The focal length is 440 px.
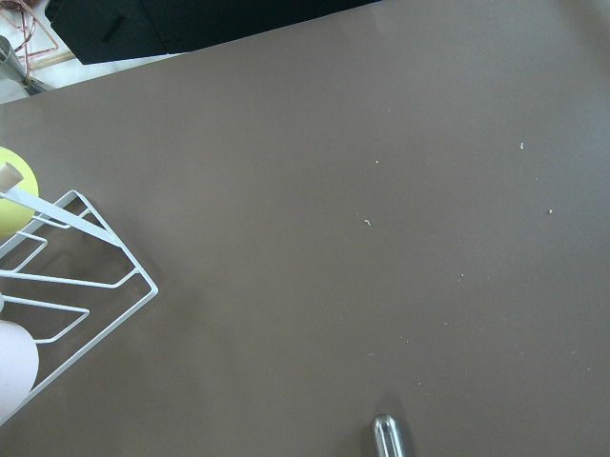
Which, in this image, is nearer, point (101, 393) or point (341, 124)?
point (101, 393)

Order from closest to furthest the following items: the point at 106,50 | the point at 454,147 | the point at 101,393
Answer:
the point at 101,393, the point at 454,147, the point at 106,50

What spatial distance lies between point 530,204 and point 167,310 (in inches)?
14.38

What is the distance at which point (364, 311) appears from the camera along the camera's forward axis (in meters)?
0.414

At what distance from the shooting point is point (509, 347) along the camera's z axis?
1.326 ft

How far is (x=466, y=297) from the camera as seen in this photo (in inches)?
16.35

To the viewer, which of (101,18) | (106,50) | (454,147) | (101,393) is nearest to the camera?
(101,393)

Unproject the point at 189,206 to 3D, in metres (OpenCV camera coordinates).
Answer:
(-0.115, -0.025, 0.439)

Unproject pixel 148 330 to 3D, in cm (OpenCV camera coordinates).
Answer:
(-14.6, 9.3, 41.2)

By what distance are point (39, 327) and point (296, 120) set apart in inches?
12.53

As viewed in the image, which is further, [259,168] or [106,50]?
[106,50]

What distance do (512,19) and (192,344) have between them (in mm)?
477

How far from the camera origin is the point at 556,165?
444mm

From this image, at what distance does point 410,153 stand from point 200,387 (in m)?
0.302

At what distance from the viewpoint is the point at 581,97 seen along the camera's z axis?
0.460 meters

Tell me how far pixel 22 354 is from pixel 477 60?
0.497m

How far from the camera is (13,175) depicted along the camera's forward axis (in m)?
0.259

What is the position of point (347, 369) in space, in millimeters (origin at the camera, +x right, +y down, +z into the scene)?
(38, 126, 402)

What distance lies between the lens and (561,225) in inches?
16.92

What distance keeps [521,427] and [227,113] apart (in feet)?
1.339

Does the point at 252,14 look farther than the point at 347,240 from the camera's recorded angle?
Yes

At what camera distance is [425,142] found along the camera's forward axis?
45.1cm

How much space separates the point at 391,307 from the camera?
16.30 inches
